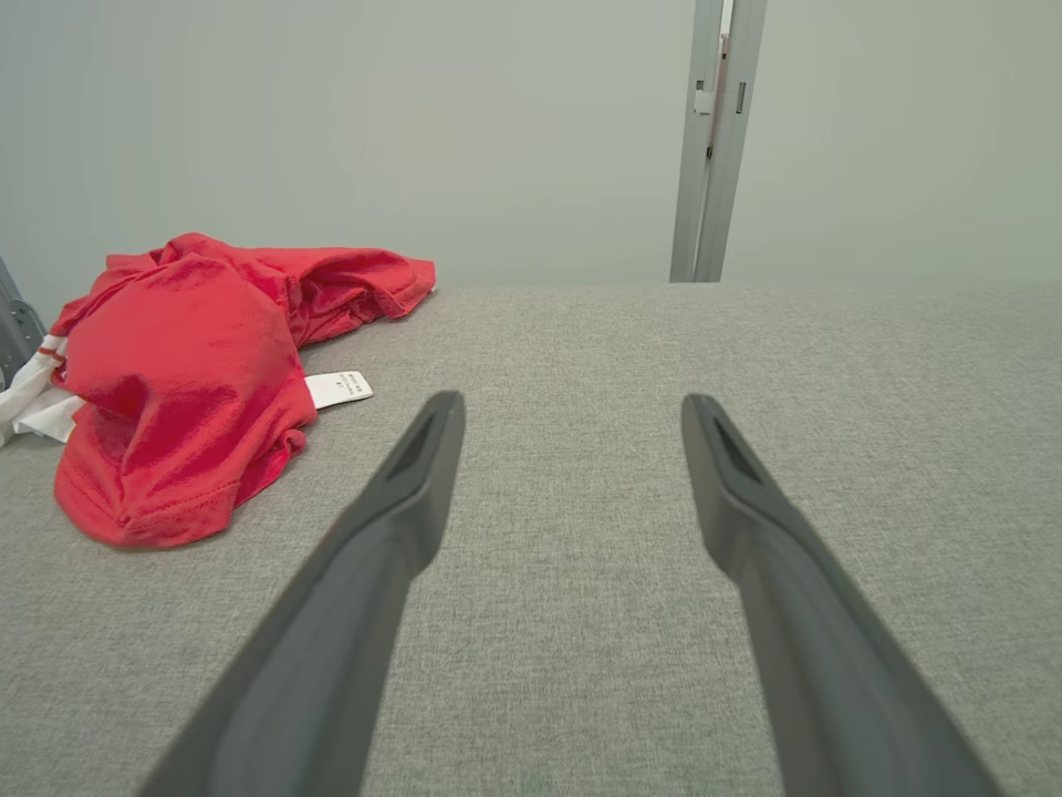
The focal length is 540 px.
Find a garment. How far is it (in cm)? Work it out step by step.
Pixel: (199, 311)
Opposite edges: (69, 517), (288, 249)
Size in pixels = √((288 − 69)² + (517 − 249)²) = 346 px
True size ≈ 19.1 cm
Depth = focal length × true size ÷ size in pixels = 540 × 19.1 ÷ 346 = 29.8 cm
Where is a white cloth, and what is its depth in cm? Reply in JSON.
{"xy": [32, 407], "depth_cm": 30.9}
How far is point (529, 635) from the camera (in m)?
0.194
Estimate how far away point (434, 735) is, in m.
0.169
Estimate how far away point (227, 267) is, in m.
0.300
